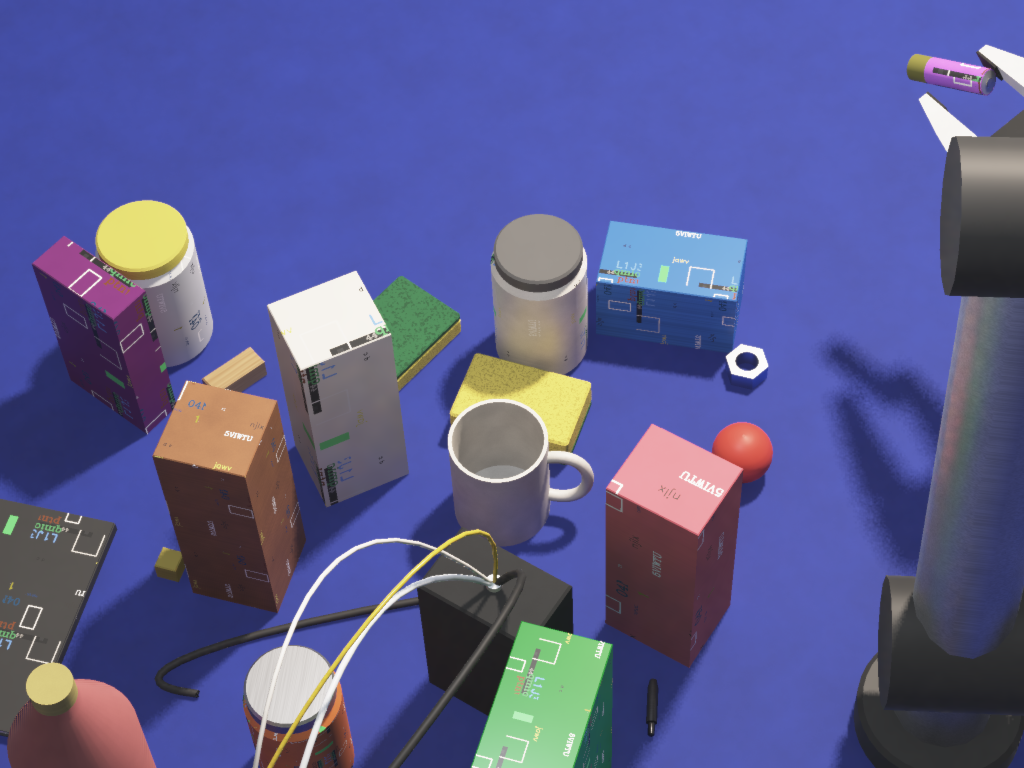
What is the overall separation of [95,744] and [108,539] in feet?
1.321

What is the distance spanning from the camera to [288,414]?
1.917 meters

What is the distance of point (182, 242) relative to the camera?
1852 millimetres

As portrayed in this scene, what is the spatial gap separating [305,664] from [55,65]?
78.8cm

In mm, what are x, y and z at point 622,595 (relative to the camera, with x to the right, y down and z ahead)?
(86, 164, 1737)

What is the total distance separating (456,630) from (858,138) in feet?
2.254

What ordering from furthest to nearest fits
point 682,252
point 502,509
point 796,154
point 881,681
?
point 796,154 → point 682,252 → point 502,509 → point 881,681

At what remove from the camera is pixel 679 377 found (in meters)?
1.926

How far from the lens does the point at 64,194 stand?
206.6cm

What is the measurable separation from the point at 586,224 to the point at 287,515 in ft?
1.415

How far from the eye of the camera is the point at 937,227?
201.1 centimetres

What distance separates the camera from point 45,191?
2.069 metres

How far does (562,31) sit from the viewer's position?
2164 millimetres

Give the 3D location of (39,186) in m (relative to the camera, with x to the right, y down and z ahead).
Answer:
(-0.437, -0.183, 2.072)

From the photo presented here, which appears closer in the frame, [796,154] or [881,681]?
[881,681]

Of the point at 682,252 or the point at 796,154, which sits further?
the point at 796,154

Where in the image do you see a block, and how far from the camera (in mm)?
(170, 564), 1814 mm

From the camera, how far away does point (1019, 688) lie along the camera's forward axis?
158.4 centimetres
